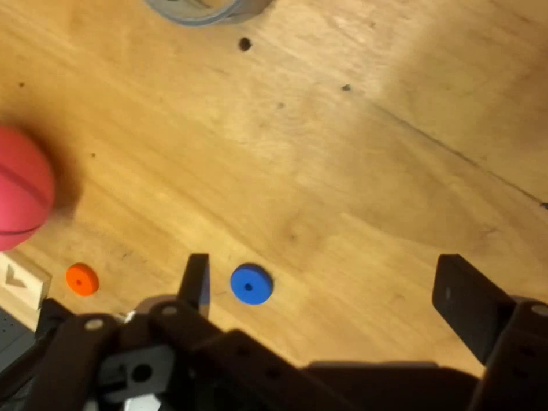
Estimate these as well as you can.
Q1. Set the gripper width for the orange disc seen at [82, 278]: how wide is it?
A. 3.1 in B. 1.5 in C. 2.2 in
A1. B

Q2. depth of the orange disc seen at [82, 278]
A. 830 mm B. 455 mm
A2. B

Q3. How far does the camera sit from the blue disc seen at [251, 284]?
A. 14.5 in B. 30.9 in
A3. A

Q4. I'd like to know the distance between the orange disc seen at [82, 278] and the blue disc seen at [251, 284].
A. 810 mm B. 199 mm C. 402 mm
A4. B

